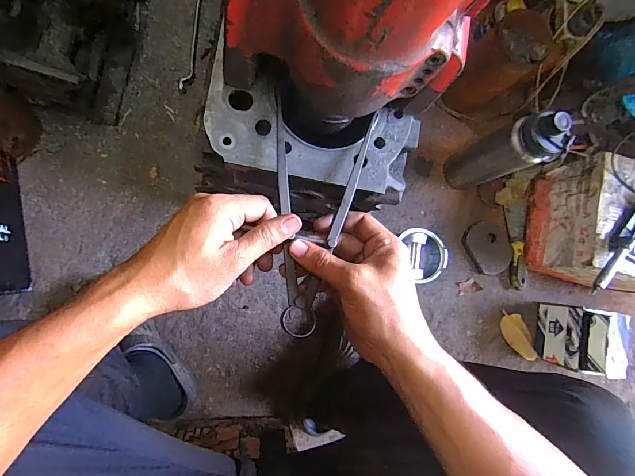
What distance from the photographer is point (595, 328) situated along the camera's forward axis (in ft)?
2.23

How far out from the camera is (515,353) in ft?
2.56

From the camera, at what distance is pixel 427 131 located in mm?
777

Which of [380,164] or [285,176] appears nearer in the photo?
[285,176]

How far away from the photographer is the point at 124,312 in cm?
24.1

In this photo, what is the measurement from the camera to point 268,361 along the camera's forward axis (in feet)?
2.29

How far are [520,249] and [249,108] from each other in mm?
688

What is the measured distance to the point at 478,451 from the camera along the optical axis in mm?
275

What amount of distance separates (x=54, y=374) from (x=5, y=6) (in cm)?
48.1

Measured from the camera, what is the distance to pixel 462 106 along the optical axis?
78.5 cm

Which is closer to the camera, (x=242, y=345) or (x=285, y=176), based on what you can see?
(x=285, y=176)

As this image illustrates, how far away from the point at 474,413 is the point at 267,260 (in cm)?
20.0

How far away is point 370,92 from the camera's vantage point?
0.799 ft

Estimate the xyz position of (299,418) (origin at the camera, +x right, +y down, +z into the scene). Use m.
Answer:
(-0.033, 0.330, 0.673)

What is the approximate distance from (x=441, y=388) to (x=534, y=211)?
2.196 feet

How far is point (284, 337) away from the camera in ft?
2.29

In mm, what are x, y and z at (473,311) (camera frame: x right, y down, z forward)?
(331, 157, 783)

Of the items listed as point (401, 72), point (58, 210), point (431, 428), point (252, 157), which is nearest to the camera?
point (401, 72)

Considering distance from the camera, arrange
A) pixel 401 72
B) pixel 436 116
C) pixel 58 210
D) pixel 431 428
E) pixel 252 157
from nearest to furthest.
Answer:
pixel 401 72 → pixel 431 428 → pixel 252 157 → pixel 58 210 → pixel 436 116

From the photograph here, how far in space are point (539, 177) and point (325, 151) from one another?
0.66 meters

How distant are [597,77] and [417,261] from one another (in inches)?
20.83

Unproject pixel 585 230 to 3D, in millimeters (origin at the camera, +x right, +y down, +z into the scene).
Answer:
(486, -13, 670)

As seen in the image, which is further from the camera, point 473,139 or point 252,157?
point 473,139
